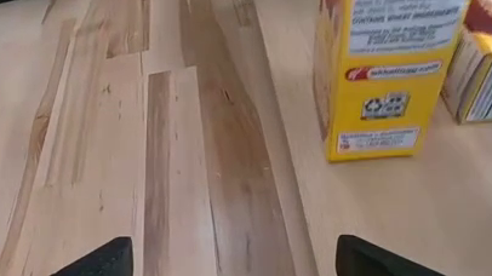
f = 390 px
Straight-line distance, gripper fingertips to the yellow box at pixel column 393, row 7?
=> 13.6 cm
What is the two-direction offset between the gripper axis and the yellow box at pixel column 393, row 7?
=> 7.3 cm to the right; 6.8 cm up
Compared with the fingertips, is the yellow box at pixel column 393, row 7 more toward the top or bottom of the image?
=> top
